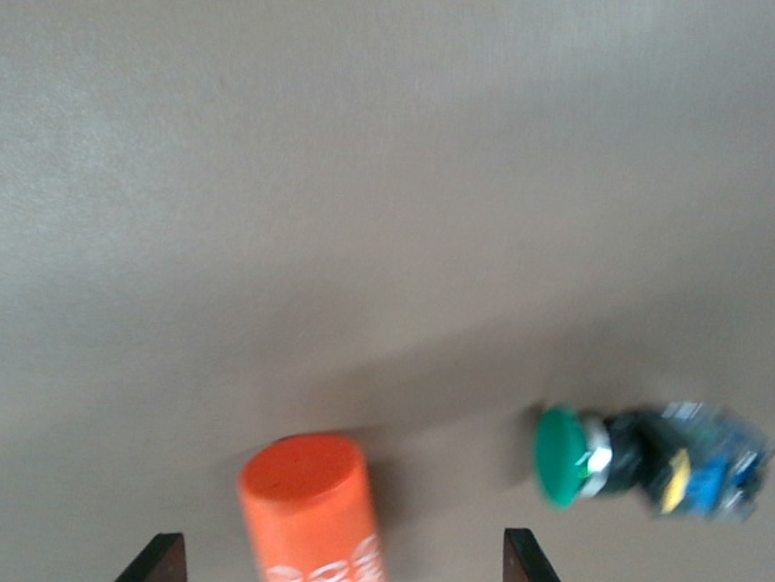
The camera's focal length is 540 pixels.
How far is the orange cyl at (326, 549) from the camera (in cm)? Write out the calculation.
Actual size ≈ 4.5 cm
Edge pixels: (258, 561), (377, 541)
Apparent size = √((377 − 258)² + (561 − 541)²) = 121 px
Depth = focal length × actual size / apparent size = 540 × 4.5 / 121 = 20.1 cm
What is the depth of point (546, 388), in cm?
21.5
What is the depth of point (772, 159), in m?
0.19
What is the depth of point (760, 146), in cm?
18.6
